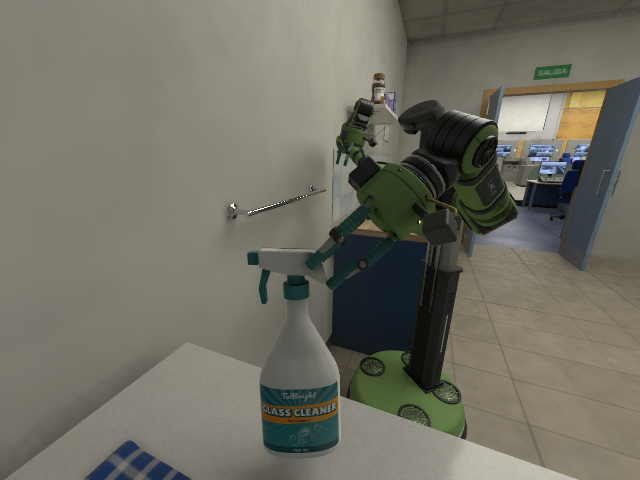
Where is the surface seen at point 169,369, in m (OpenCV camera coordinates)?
(-0.311, 0.267, 0.541)

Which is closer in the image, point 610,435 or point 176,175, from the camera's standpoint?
point 176,175

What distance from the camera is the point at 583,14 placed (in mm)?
3000

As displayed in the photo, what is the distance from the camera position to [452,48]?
3.607 metres

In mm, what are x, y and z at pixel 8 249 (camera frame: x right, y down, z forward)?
(-437, 13, 368)

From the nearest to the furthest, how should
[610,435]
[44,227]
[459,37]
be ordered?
[44,227], [610,435], [459,37]

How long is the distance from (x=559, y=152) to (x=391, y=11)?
23.637 m

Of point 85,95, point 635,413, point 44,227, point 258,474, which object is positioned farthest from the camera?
point 635,413

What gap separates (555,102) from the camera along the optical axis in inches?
718.53

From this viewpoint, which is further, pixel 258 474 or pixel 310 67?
pixel 310 67

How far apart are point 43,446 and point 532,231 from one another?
6408 millimetres

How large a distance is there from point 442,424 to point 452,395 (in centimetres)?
18.2

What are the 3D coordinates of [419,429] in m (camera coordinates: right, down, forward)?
(0.162, 0.308, 0.425)

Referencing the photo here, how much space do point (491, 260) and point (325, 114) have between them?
331.9 cm

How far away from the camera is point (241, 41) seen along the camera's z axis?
0.735 m

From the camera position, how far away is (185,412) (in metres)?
0.450

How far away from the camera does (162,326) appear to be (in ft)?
2.005

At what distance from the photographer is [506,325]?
2.180 meters

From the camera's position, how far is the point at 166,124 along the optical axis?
0.560 m

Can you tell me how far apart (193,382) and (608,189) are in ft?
14.127

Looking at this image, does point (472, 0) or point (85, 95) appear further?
point (472, 0)

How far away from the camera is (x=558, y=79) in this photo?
3.297 m

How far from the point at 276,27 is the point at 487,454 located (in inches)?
47.44
